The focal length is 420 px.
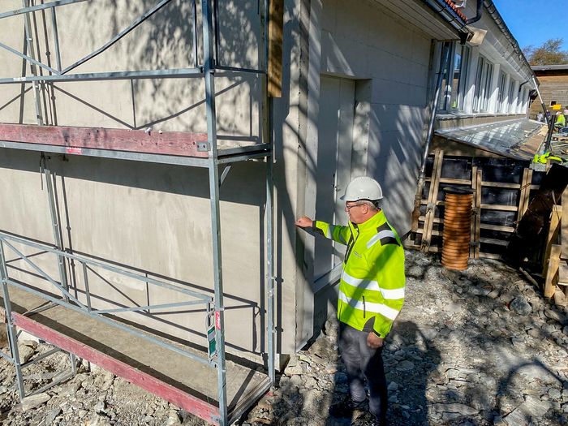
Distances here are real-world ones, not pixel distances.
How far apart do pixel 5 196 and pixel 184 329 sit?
12.4ft

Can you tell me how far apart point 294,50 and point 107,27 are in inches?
88.8

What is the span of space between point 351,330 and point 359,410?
866 mm

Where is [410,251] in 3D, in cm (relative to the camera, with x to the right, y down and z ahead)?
(236, 71, 781)

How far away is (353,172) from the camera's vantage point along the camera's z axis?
18.3 feet

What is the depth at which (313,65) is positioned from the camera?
151 inches

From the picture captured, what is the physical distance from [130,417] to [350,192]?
325cm

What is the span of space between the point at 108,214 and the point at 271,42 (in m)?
3.11

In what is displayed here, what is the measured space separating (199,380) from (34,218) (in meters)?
3.86

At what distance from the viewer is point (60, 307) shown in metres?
5.37

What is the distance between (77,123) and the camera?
16.6 ft

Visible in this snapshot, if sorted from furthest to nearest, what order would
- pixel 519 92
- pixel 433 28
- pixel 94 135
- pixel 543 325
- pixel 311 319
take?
pixel 519 92 → pixel 433 28 → pixel 543 325 → pixel 311 319 → pixel 94 135

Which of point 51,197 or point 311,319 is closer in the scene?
point 311,319

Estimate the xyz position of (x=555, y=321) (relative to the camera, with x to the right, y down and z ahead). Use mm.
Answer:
(3486, 1396, 5395)

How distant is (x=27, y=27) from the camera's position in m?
4.93

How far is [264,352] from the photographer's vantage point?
4449 millimetres

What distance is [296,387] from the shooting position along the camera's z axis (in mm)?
4262

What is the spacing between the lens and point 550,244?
6.07 meters

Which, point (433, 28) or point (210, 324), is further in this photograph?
point (433, 28)

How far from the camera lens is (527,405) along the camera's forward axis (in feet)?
13.1

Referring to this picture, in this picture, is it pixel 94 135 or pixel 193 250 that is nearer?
pixel 94 135

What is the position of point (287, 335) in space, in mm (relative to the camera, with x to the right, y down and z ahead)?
(37, 1241, 4254)

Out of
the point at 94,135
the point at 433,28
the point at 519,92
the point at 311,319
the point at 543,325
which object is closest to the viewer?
the point at 94,135
